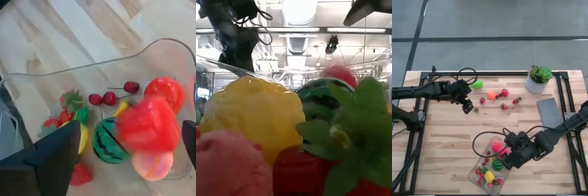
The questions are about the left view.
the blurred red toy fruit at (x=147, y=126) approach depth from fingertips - 72 millimetres.
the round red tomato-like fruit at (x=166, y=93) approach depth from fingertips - 121 millimetres.
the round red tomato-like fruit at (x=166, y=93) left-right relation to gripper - Right.
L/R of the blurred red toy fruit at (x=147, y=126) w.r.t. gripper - Right.
